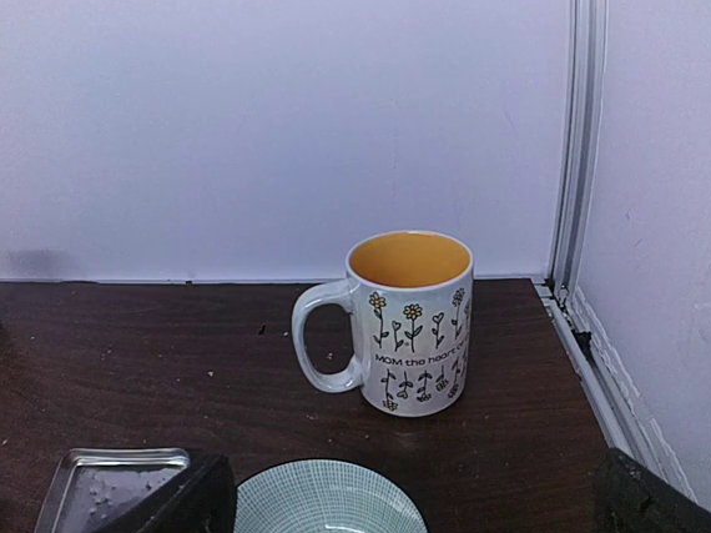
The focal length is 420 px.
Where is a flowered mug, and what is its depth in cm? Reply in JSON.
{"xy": [403, 292], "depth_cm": 24.9}
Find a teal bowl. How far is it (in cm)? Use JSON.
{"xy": [314, 508], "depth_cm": 20.5}
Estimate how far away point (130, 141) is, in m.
0.44
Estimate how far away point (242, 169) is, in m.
0.46
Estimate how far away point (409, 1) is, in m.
0.39
